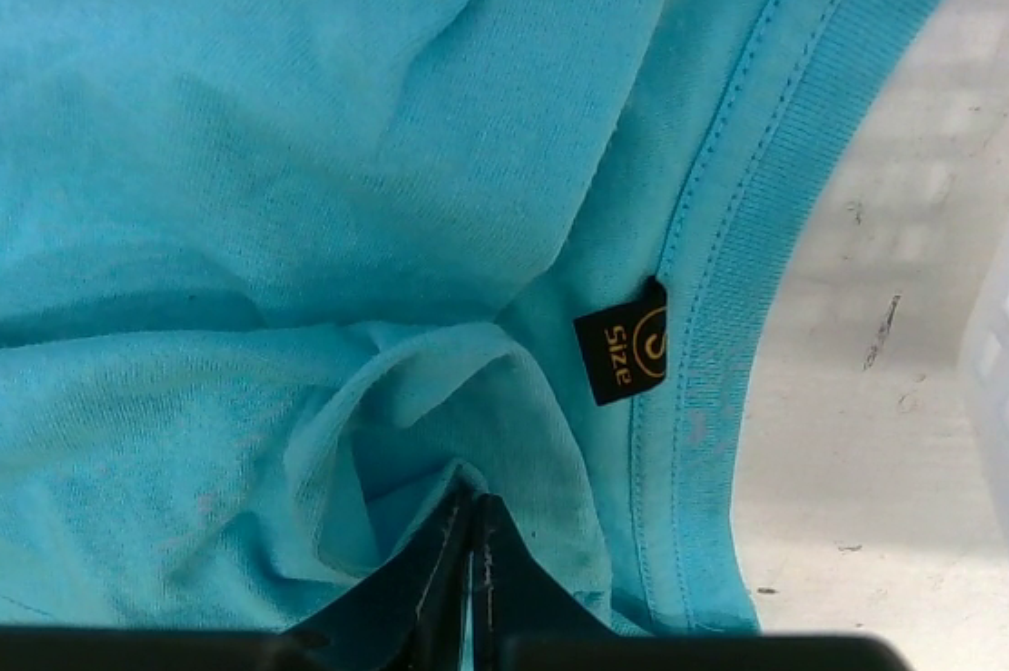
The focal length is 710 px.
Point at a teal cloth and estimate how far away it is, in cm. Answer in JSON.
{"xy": [267, 243], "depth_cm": 11.0}
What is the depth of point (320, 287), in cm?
11.5
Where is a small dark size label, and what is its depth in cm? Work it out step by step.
Position in the image: (621, 338)
Opposite edges: (618, 307), (643, 390)
Size in the image = √((643 − 618)² + (390 − 307)²) = 87 px
Real size ≈ 1.5 cm
Distance from the camera = focal length × real size ÷ size in the image = 710 × 1.5 ÷ 87 = 12.2 cm
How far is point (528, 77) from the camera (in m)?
0.094
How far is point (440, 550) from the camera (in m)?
0.110
